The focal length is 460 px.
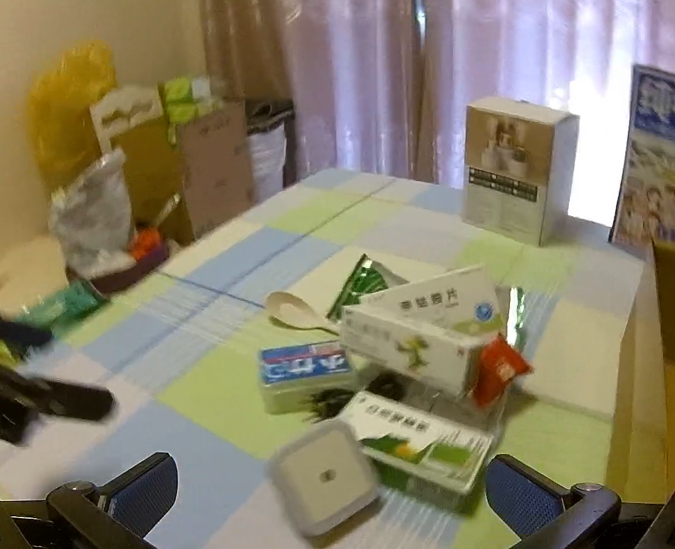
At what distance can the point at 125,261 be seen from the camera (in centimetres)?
112.2

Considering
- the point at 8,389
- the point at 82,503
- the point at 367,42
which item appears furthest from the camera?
the point at 367,42

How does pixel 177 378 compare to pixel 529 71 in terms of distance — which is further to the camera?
pixel 529 71

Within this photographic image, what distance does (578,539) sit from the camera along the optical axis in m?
0.062

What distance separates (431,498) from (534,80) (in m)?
1.414

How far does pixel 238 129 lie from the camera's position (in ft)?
4.854

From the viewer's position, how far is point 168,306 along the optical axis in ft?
1.778

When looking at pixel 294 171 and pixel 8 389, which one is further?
pixel 294 171

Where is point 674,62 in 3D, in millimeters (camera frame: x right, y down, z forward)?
(1006, -691, 1056)

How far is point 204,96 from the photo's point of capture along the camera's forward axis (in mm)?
1461

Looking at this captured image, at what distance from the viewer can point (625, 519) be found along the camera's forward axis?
6.8cm

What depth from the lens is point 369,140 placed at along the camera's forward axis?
1.684m

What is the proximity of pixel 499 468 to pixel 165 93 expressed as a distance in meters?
1.668

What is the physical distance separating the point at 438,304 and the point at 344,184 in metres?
0.489

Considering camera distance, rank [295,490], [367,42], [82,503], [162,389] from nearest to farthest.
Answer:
1. [82,503]
2. [295,490]
3. [162,389]
4. [367,42]

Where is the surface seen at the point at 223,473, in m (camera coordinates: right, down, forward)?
(-0.087, 0.148, 0.328)

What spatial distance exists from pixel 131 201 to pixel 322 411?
1.159m

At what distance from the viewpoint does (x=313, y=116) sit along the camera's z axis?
5.781ft

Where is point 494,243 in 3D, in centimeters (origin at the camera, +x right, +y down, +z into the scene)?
(21.6, -4.7, 63.0)

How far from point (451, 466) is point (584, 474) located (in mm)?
117

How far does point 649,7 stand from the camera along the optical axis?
1012mm

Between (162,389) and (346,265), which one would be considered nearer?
(162,389)

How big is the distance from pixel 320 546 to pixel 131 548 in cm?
25.3
